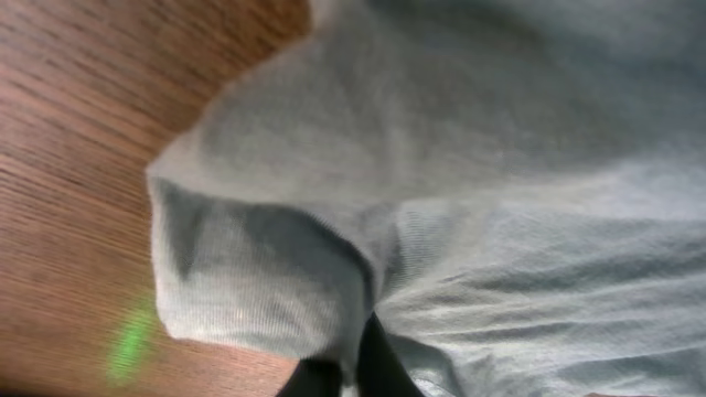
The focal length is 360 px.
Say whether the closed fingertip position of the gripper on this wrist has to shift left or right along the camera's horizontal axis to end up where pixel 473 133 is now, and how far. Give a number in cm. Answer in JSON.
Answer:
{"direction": "right", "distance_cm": 2.1}

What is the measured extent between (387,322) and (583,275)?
0.053 metres

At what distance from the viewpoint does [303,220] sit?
3.00 inches

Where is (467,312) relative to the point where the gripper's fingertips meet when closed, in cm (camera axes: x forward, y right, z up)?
(0.6, 3.3, 0.2)

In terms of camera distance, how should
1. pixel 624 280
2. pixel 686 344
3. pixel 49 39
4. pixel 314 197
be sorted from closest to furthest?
pixel 49 39 < pixel 314 197 < pixel 624 280 < pixel 686 344

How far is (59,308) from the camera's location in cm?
8.7

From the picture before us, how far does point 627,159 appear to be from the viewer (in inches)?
2.55

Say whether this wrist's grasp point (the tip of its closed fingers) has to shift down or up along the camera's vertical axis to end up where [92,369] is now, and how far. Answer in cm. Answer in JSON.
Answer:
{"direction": "down", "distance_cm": 2.0}

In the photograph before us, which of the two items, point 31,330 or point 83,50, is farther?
point 31,330

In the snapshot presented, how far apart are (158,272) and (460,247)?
0.226ft

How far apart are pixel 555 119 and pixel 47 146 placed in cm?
8.3

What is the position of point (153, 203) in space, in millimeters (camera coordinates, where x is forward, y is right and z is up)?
(66, -37, -1)

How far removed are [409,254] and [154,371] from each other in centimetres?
9.2

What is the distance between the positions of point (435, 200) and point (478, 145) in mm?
15

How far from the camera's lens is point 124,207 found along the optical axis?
0.066 metres

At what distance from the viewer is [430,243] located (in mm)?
83

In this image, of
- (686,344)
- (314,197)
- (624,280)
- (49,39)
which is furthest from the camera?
(686,344)

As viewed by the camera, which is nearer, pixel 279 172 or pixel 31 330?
pixel 279 172

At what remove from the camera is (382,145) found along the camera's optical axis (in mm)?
62

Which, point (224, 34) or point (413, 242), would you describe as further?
point (413, 242)

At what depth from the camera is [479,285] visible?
0.094 meters

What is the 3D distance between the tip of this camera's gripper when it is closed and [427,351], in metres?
0.036

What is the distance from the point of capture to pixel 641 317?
0.103 m

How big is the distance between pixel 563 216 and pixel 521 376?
7.9 cm

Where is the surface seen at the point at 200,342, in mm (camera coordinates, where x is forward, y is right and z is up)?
(102, -44, -41)

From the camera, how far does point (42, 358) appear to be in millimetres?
105

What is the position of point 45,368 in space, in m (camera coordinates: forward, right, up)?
(0.109, -0.095, -0.052)
